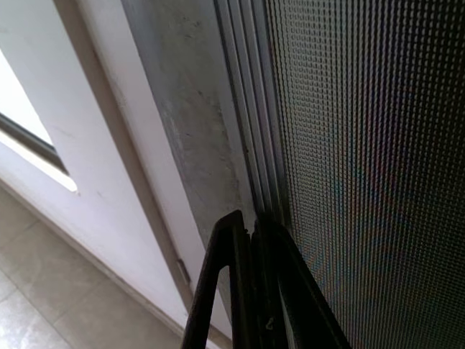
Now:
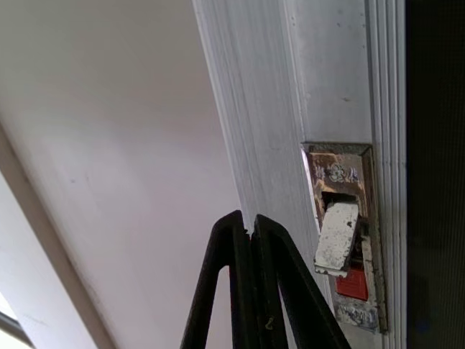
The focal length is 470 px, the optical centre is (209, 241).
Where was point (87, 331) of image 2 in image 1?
[112, 141]
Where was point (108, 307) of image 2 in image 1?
[135, 113]
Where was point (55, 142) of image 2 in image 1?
out of view
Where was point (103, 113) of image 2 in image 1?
out of view
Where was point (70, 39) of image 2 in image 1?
out of view
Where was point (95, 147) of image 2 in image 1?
out of view
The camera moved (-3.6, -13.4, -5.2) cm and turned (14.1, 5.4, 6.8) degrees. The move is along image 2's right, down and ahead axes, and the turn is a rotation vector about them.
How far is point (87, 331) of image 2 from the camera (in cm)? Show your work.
Match in image 1: (112, 141)
Lens distortion: small
With the camera's turn undone = (112, 141) rotated by (-14.1, -5.4, -6.8) degrees = (62, 272)
Parallax in y = 272 − 331 = -59 px
Pixels from centre = 272 − 241 = 31 px
Depth = (focal length × move down − pixels from centre × move ahead) / parallax = (470 × (-13.4) − 31 × (-5.2)) / (-59) = (-6298 − (-161.2)) / (-59) = -6136.8 / (-59) = 104.0 cm
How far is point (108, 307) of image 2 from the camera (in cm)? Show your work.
Match in image 1: (135, 113)
Lens distortion: small
With the camera's turn undone = (135, 113) rotated by (-14.1, -5.4, -6.8) degrees = (84, 242)
Parallax in y = 242 − 307 = -65 px
Pixels from centre = 242 − 241 = 1 px
Depth = (focal length × move down − pixels from centre × move ahead) / parallax = (470 × (-13.4) − 1 × (-5.2)) / (-65) = (-6298 − (-5.2)) / (-65) = -6292.8 / (-65) = 96.8 cm
